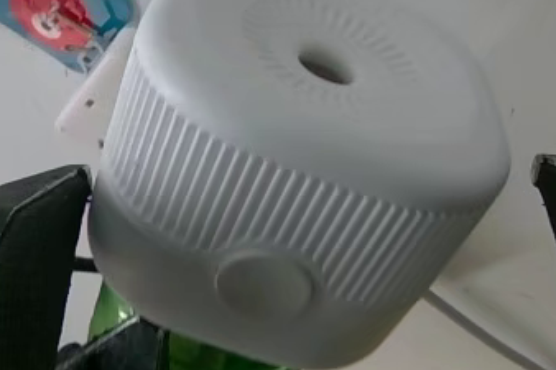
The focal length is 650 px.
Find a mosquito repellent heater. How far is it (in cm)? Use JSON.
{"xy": [303, 158], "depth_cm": 7.8}
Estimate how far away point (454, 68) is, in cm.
10.7
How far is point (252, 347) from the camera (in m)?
0.09
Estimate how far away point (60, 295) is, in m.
0.08
